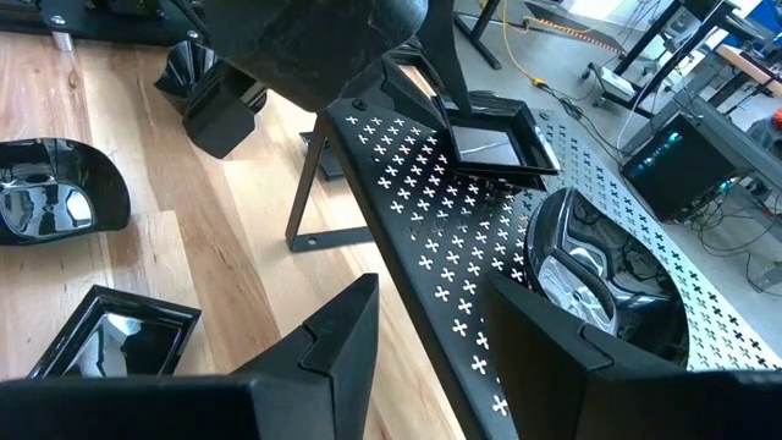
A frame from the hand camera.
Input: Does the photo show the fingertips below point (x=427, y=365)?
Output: No.
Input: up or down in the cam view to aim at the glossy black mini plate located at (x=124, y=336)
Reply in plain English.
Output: Shift down, then it points at the glossy black mini plate located at (x=124, y=336).
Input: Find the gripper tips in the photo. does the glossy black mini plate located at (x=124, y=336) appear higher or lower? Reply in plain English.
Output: The glossy black mini plate located at (x=124, y=336) is lower in the photo.
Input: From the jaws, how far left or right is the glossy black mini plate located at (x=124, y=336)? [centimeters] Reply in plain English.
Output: Best guess: 16.7 centimetres to the left.
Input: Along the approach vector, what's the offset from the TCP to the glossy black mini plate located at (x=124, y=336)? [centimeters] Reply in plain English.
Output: 9.0 centimetres more.
